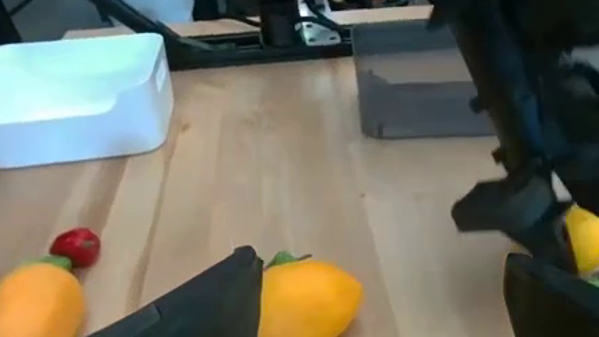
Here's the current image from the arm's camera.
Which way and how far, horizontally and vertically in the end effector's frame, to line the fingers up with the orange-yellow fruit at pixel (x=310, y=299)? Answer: In the gripper frame, pointing the fingers straight at the orange-yellow fruit at pixel (x=310, y=299) calls for a shift of 3.5 cm to the left and 10.5 cm down.
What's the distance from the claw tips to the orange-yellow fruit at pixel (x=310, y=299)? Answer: About 18.0 cm from the orange-yellow fruit at pixel (x=310, y=299).
